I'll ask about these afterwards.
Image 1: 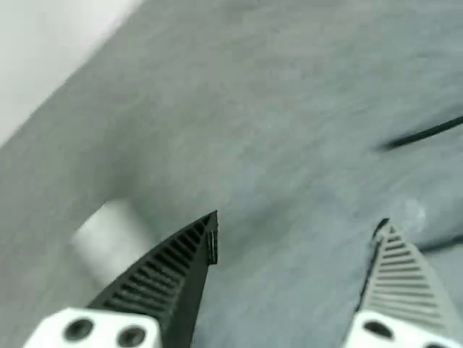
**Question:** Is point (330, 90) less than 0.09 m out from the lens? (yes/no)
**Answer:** No.

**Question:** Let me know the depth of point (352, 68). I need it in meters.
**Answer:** About 0.160 m.

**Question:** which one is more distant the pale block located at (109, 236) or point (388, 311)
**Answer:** Probably the pale block located at (109, 236).

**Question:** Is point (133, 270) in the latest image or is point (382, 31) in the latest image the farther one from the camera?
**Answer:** The more distant is point (382, 31) in the latest image.

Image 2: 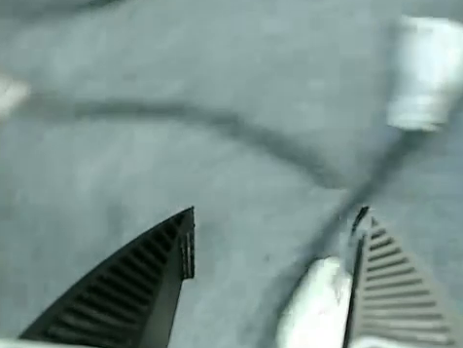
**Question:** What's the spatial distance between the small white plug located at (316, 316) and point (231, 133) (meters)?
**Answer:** 0.090 m

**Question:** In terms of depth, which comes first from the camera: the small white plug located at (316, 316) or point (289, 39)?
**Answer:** Point (289, 39) is the nearer one.

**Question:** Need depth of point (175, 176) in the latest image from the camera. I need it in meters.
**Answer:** Around 0.185 m.

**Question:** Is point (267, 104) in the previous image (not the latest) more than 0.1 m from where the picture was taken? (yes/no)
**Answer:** Yes.

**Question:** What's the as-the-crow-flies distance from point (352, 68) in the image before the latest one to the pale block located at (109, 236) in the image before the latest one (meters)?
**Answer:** About 0.174 m, straight-line.

